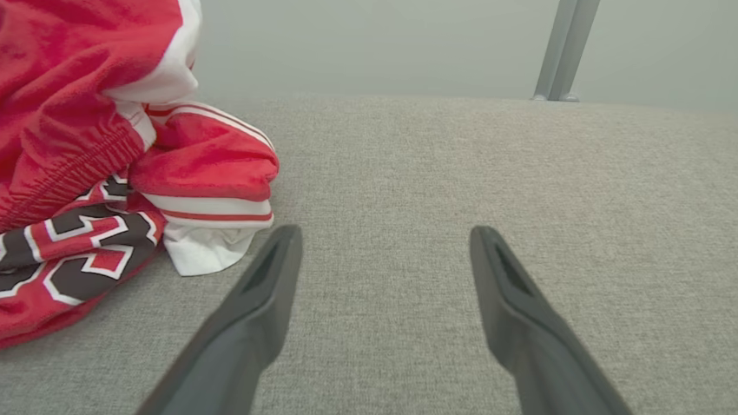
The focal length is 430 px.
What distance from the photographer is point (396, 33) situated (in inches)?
24.89

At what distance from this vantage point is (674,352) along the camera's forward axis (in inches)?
7.21

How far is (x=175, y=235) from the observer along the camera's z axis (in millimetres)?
210

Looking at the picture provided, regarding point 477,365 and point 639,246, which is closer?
point 477,365

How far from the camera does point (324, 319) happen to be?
0.191m

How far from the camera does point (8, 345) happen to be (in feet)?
0.569

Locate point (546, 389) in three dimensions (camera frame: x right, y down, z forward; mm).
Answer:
(30, 30, 69)

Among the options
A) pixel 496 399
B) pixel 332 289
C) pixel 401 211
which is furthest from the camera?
pixel 401 211

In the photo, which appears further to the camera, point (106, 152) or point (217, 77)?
point (217, 77)

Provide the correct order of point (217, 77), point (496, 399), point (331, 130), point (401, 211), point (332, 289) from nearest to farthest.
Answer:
point (496, 399), point (332, 289), point (401, 211), point (331, 130), point (217, 77)

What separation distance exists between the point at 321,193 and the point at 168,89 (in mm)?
104

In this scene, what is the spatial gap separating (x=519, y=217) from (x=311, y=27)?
48.7cm

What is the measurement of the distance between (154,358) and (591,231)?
0.233 metres

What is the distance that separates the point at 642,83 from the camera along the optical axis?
712mm

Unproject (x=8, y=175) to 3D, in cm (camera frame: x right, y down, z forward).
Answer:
(-15.3, -1.4, 17.7)

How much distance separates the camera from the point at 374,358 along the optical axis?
0.178m

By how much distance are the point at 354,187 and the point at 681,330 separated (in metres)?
0.186

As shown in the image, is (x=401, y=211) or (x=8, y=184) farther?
(x=401, y=211)

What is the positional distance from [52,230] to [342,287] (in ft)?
0.418

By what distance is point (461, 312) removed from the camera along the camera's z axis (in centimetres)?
19.6

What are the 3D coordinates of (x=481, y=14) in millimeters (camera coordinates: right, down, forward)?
(166, -283, 623)

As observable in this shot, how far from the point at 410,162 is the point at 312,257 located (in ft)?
0.351

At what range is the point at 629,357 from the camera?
0.180m
